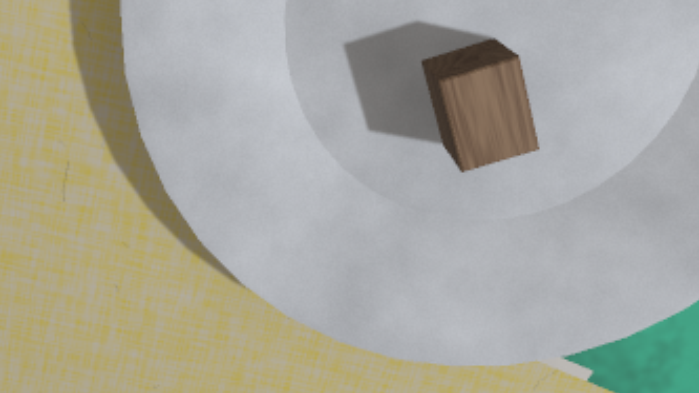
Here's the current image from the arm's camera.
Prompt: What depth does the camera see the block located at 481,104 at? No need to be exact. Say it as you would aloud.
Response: Twenty-eight centimetres

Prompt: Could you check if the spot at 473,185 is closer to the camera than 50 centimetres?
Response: Yes

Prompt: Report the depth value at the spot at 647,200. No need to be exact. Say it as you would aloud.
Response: Thirty-three centimetres

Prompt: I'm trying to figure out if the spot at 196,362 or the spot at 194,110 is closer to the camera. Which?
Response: The spot at 194,110

